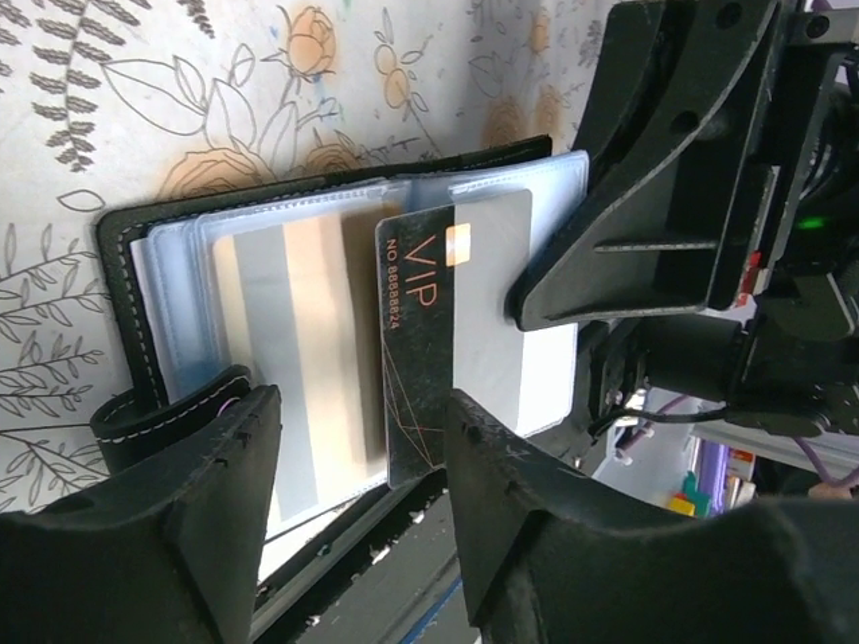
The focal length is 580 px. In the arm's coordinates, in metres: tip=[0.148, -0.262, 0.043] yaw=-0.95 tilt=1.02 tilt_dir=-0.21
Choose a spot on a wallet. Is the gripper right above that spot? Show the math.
Wallet: pixel (184, 391)
Going straight down, the gripper lands at: (312, 385)
Error right in the image ≈ -0.034 m
Error up in the image ≈ 0.006 m
Image right, in the arm's axes = (cos(yaw), sin(yaw)) = (cos(-0.95), sin(-0.95)) = (0.582, -0.813)
Image up, in the arm's axes = (-sin(yaw), cos(yaw)) = (0.813, 0.582)
Move = error right × image right + error up × image up = -0.034 × (0.582, -0.813) + 0.006 × (0.813, 0.582) = (-0.015, 0.031) m
Target = tip + move = (0.148, -0.262) + (-0.015, 0.031) = (0.133, -0.231) m
Distance to move = √((-0.015)² + 0.031²) = 0.034 m
Lined up (within 0.02 m)? 0.034 ≥ 0.02, so no
